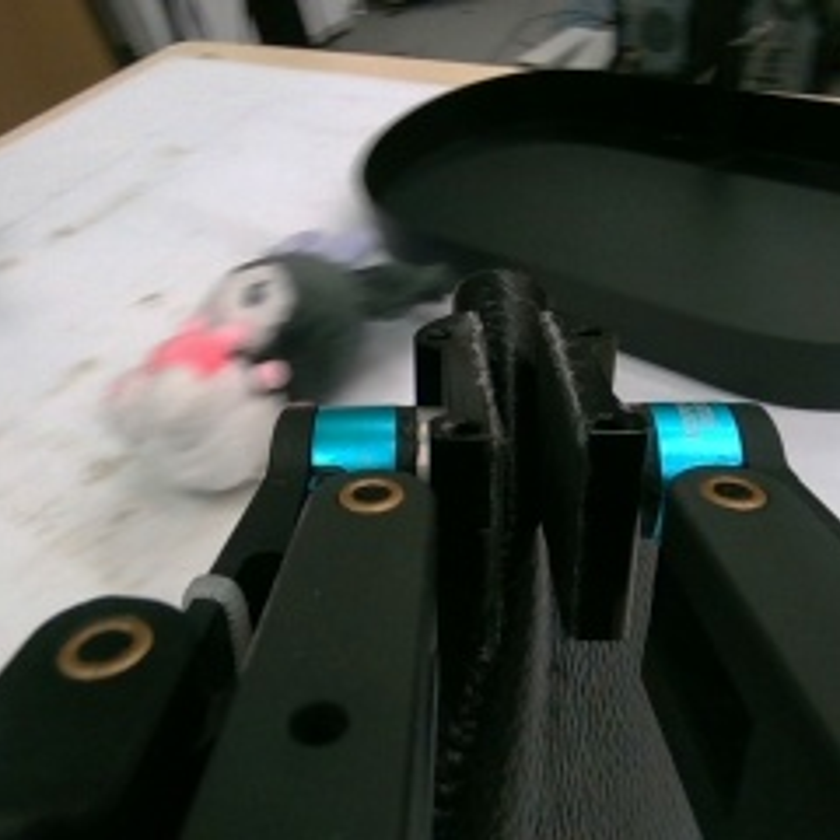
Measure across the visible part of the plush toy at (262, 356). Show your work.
True span ~ 9.9 cm
Edges: (151, 465), (351, 269)
Apparent span = sqrt((351 - 151)**2 + (465 - 269)**2) = 280 px
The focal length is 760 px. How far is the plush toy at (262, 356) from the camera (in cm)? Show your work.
Distance from the camera = focal length * true span / apparent span = 760 * 9.9 / 280 = 26.9 cm
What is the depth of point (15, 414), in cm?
33.6
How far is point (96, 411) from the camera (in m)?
0.326
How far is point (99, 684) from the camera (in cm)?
5.6
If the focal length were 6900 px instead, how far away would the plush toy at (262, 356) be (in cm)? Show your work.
Distance from the camera = focal length * true span / apparent span = 6900 * 9.9 / 280 = 244.0 cm
